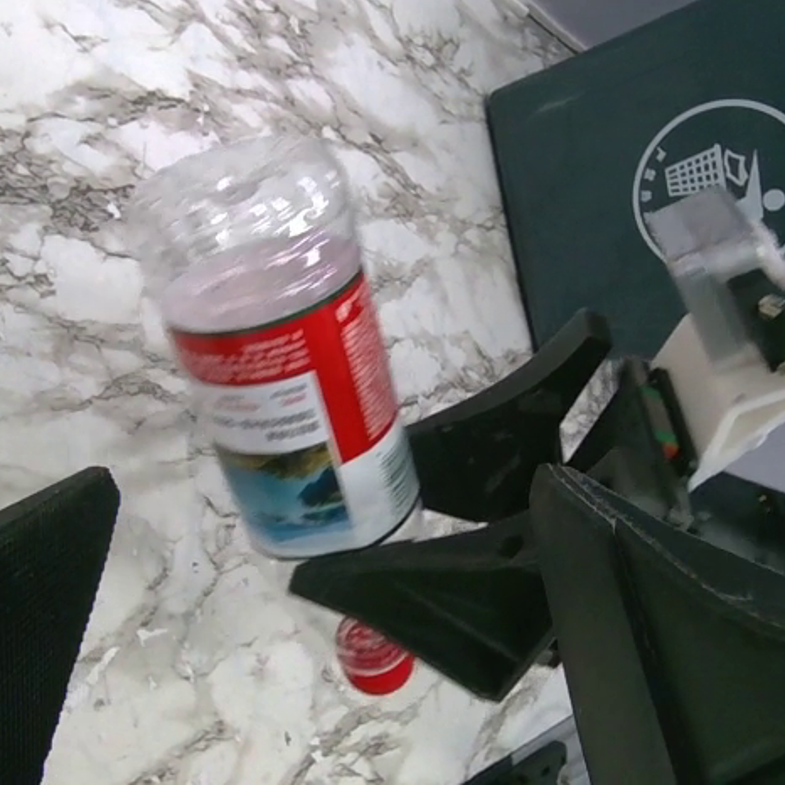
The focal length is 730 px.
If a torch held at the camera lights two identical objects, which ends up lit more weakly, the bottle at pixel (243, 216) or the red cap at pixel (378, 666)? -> The red cap
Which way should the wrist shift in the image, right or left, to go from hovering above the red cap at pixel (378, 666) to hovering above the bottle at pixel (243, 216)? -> Left
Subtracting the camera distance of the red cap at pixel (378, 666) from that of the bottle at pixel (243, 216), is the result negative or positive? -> Negative
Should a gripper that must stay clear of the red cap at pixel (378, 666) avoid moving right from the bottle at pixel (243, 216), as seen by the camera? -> Yes
